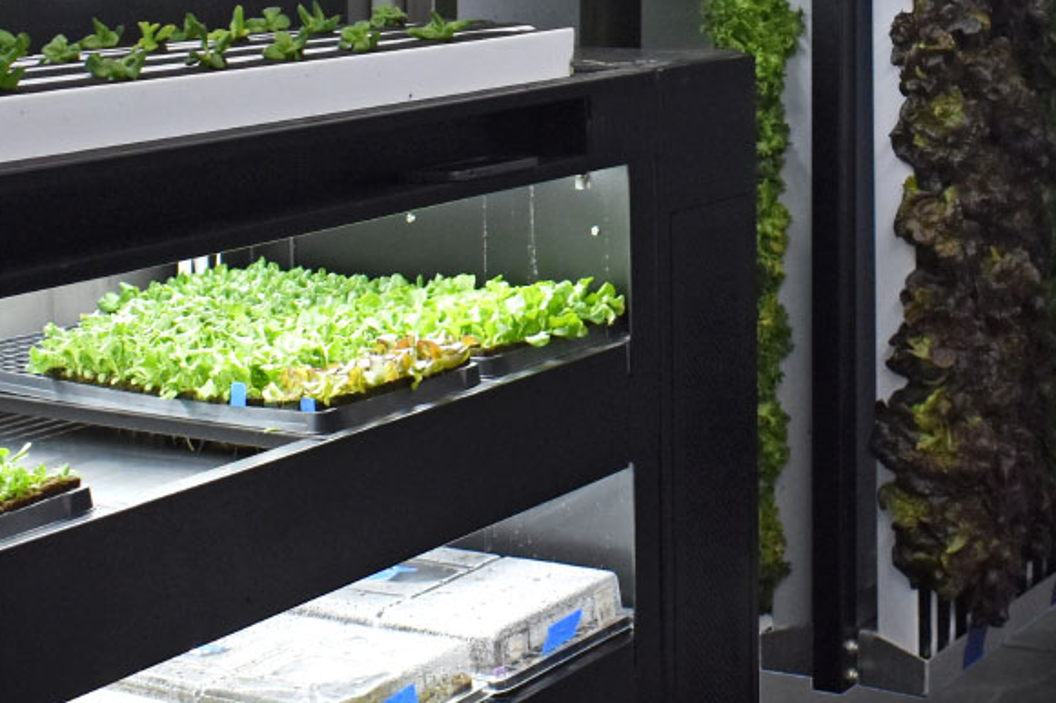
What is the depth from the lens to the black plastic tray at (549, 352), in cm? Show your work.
Opposite edges: (473, 369), (627, 335)
Real size across the line of sight ≈ 20.9 cm
Apparent size = √((627 − 473)² + (369 − 335)²) = 158 px
Focal length ≈ 2290 px
Depth = focal length × real size / apparent size = 2290 × 20.9 / 158 = 302.9 cm
